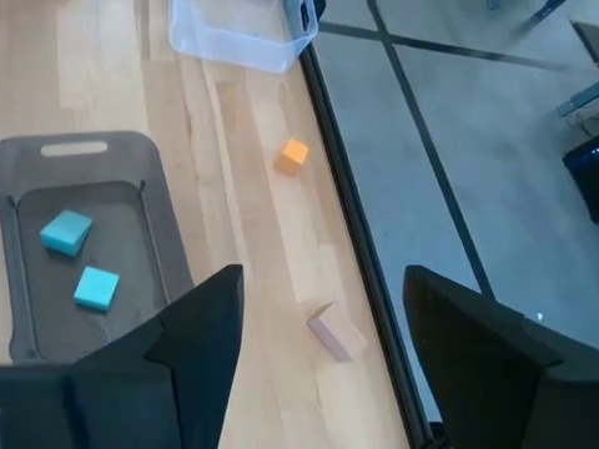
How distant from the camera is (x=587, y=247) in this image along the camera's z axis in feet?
7.75

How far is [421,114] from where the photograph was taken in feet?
7.06

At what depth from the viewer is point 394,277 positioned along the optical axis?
166.9 cm

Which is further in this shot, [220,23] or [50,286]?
[220,23]

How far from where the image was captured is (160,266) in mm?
422

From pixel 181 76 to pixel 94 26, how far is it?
0.402 feet

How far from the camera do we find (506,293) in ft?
6.34

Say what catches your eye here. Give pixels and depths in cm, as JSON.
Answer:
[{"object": "tan block", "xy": [336, 331], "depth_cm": 45.6}]

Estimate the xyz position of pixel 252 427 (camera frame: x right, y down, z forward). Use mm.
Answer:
(-47, 204, 404)

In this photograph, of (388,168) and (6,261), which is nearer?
(6,261)

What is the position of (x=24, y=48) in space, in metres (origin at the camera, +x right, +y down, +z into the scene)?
(-0.319, -0.205, 0.447)

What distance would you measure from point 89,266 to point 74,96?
0.21 meters

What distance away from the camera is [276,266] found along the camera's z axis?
1.588 feet

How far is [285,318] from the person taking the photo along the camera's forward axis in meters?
0.46

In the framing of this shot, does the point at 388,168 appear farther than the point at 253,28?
Yes

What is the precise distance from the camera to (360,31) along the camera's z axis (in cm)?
218.6

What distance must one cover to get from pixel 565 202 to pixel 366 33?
1.53 meters
